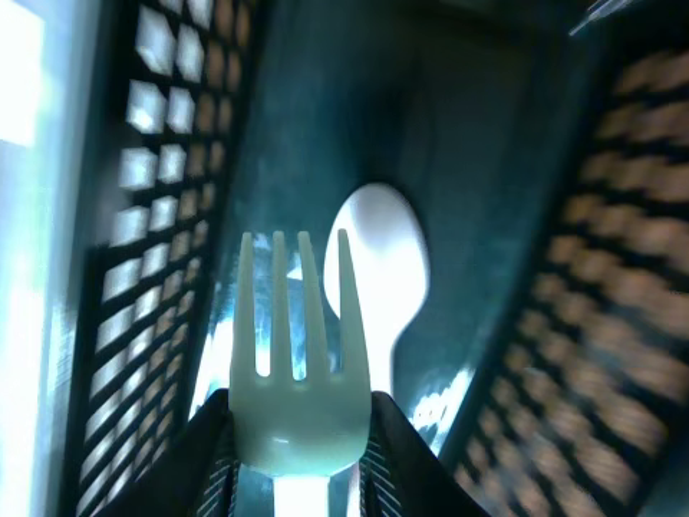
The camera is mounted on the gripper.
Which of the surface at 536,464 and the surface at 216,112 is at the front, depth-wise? The surface at 216,112.
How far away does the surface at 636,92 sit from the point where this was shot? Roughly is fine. 13 centimetres.
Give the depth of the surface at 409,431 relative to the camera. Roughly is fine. 8 centimetres.
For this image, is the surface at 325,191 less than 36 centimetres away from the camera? Yes.
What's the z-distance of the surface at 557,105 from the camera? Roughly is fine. 15 centimetres.
